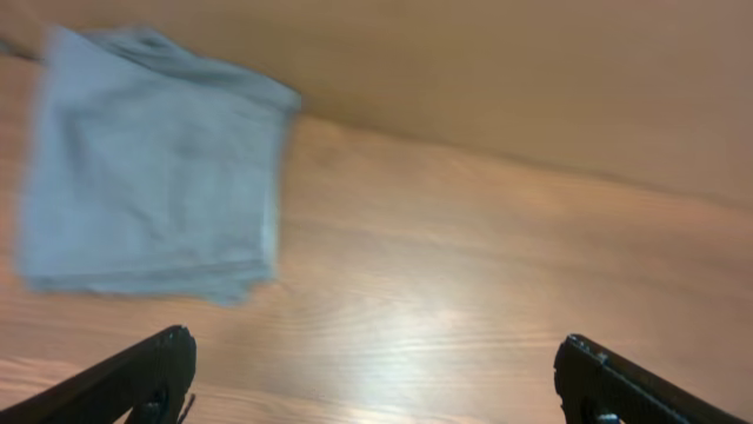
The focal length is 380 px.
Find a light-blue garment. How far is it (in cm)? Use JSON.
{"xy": [162, 121], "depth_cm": 43.7}
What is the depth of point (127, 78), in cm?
43.3
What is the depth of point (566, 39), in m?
0.385
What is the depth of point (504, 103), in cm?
48.3
